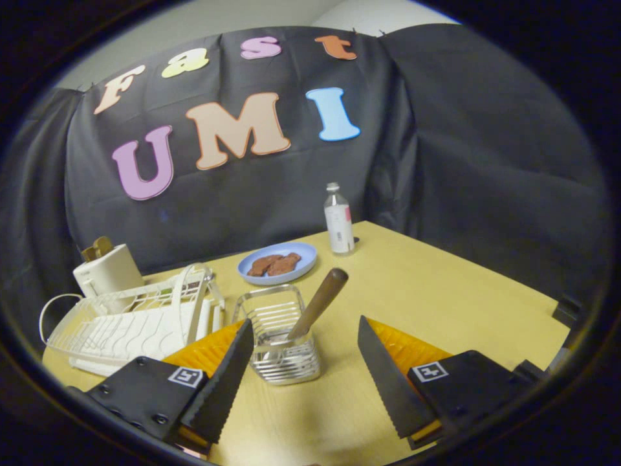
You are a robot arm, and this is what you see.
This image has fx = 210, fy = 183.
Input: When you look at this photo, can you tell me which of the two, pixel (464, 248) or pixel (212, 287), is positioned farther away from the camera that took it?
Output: pixel (464, 248)
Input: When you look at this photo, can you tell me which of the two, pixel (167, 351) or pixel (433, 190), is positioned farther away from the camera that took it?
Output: pixel (433, 190)
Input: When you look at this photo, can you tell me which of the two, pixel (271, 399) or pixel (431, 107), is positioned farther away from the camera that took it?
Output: pixel (431, 107)
